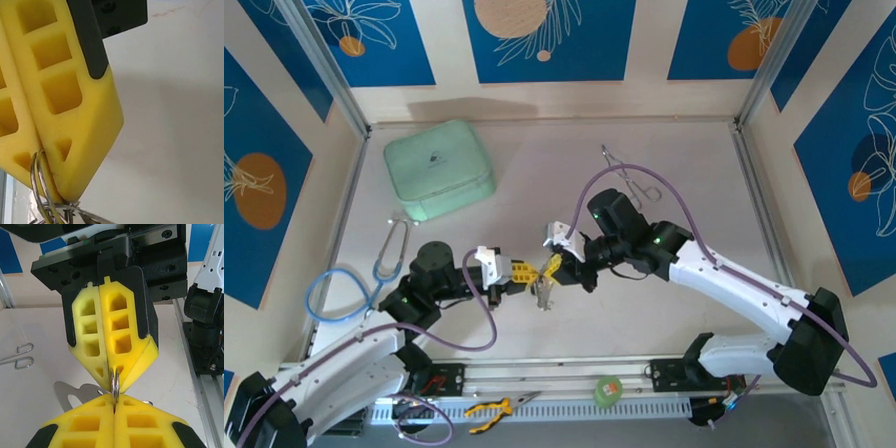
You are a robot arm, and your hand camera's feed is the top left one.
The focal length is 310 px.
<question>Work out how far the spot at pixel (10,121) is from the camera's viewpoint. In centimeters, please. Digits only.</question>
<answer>9.4</answer>
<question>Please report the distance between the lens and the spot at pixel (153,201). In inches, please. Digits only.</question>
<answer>12.0</answer>
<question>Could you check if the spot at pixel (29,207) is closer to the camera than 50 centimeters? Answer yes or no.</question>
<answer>Yes.</answer>
